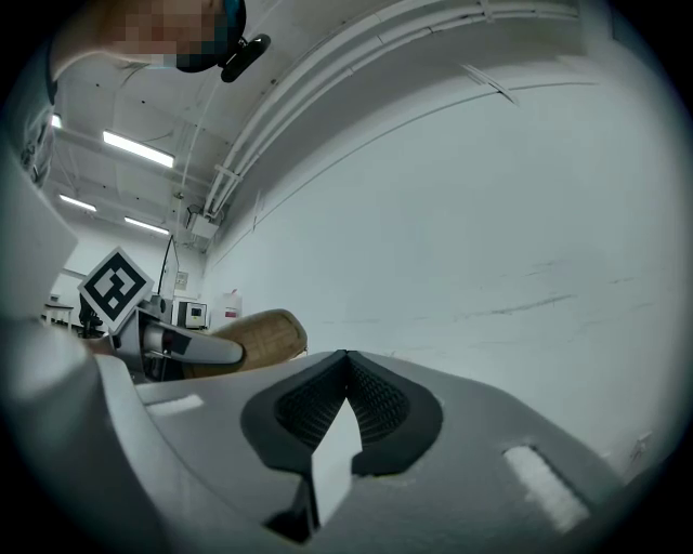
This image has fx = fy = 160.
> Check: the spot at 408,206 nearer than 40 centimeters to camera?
No.
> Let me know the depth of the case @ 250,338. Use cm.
17.8 centimeters.
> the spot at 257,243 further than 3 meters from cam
No.
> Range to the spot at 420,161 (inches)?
25.4 inches.
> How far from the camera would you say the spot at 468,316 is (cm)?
44.7 centimeters.
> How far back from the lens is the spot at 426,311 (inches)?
21.0 inches.
